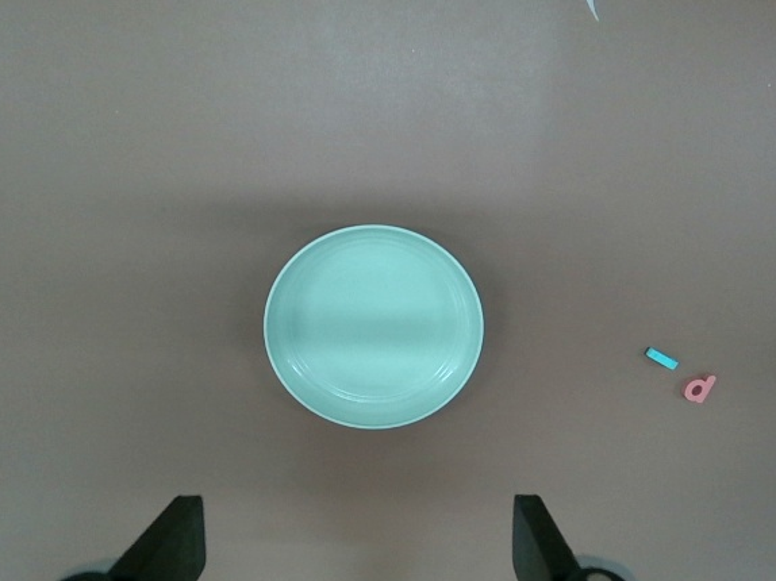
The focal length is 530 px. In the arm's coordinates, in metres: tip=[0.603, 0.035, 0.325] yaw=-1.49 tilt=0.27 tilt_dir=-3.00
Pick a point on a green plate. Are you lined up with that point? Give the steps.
Green plate: at (372, 327)
Spot straight below the gripper: (374, 250)
Offset right in the image ~ -0.004 m
Offset up in the image ~ -0.075 m
Image right, in the arm's axes = (cos(yaw), sin(yaw)) = (cos(-1.49), sin(-1.49)) = (0.081, -0.997)
Image up, in the arm's axes = (-sin(yaw), cos(yaw)) = (0.997, 0.081)
Move = offset right * image right + offset up * image up = -0.004 * (0.081, -0.997) + (-0.075) * (0.997, 0.081) = (-0.075, -0.002) m
New position = tip + move = (0.603, 0.035) + (-0.075, -0.002) = (0.528, 0.033) m
Distance to move = sqrt((-0.075)**2 + (-0.002)**2) = 0.075 m
Lined up (within 0.02 m)? 0.075 >= 0.02, so no
